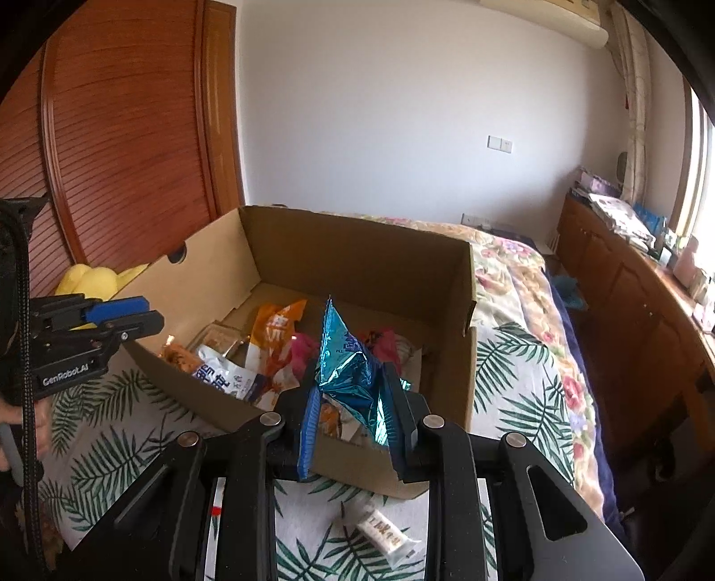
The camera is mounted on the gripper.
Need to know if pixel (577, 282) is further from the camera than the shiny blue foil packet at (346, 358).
Yep
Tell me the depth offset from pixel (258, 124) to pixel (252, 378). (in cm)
-148
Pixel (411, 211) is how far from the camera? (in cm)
190
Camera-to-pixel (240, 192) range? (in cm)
205
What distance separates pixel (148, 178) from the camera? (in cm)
73
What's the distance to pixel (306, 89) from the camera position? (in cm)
151
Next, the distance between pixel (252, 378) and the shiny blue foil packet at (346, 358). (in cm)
18
